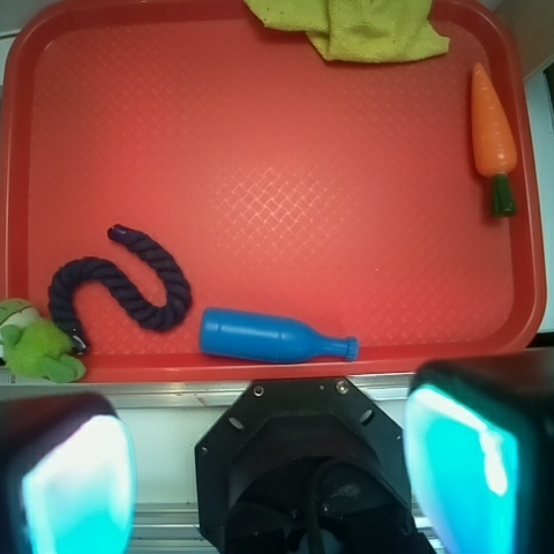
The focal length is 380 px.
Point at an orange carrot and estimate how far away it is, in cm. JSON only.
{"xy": [493, 132], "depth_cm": 26.1}
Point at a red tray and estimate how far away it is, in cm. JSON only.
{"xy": [269, 151], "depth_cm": 27.3}
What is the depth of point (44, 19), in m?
0.26
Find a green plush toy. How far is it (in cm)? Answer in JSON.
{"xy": [32, 342], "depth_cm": 22.7}
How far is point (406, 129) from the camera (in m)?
0.28
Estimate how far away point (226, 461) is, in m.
0.25
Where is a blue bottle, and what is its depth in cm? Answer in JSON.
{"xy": [274, 337], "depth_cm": 24.3}
